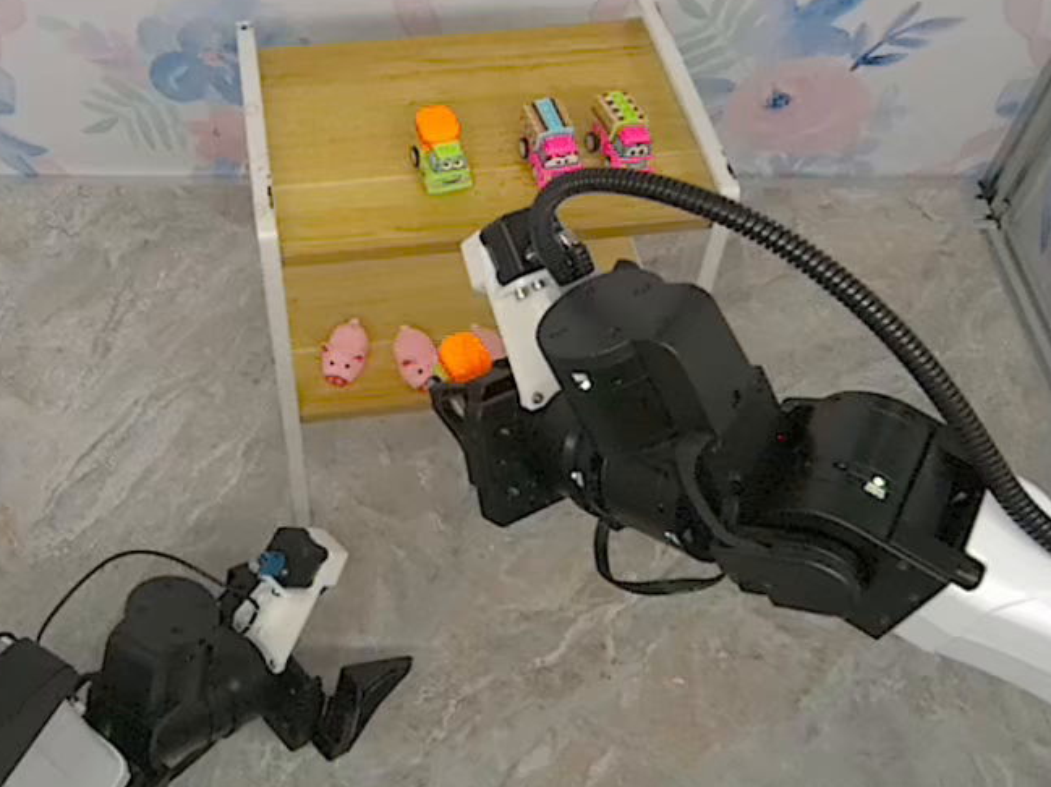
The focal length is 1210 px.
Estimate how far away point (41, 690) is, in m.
0.516
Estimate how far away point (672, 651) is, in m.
0.922
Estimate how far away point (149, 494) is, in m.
1.009
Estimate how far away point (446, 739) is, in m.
0.880
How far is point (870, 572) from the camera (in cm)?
44.4
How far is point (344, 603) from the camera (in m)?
0.949
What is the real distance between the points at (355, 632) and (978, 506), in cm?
56.6
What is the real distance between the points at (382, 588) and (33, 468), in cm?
31.5
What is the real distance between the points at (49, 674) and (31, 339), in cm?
62.6
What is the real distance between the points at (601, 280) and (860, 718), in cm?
56.5
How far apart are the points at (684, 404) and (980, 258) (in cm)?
86.5
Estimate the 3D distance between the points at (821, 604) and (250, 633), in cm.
44.2
